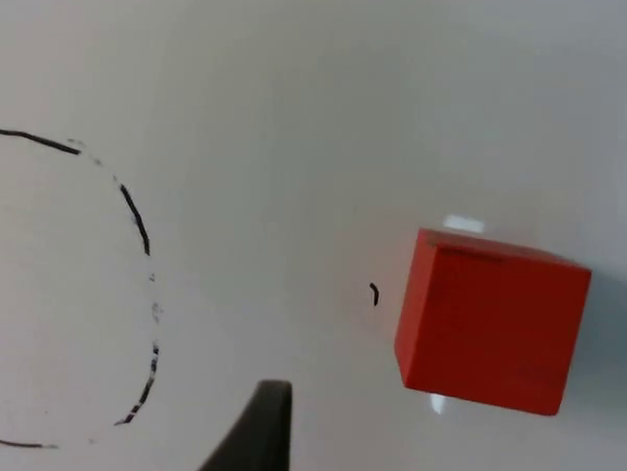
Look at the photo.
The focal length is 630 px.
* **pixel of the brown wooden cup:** Not in the image.
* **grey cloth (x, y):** Not visible.
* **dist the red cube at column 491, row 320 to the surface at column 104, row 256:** 15.5 centimeters.
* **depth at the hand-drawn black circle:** 25.8 centimeters.
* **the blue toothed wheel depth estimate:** Not in view.
